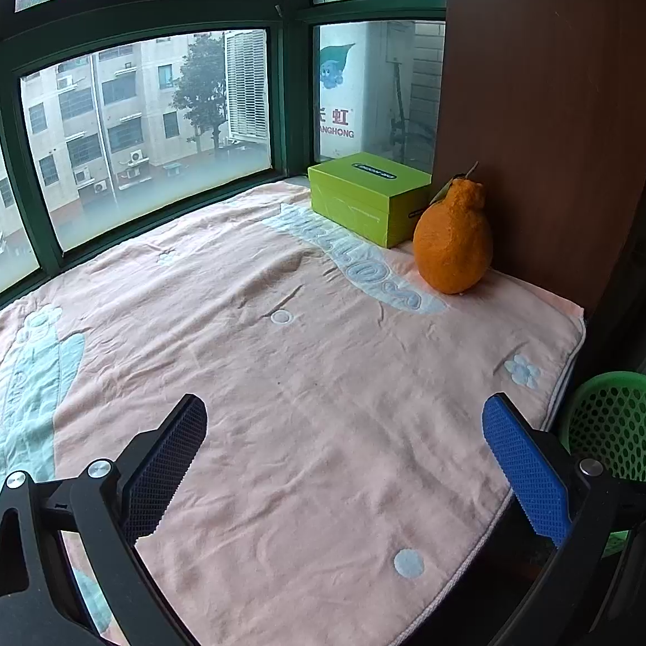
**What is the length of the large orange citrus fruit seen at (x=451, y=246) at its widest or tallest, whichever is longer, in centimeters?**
About 14.1 centimeters.

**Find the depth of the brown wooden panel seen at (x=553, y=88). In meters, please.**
About 0.293 meters.

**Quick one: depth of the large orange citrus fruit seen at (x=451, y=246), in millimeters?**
About 393 millimeters.

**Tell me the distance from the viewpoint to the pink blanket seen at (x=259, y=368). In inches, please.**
About 13.7 inches.

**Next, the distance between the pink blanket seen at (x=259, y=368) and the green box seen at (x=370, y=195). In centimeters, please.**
About 30.9 centimeters.

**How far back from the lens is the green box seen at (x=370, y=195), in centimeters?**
About 50.4 centimeters.

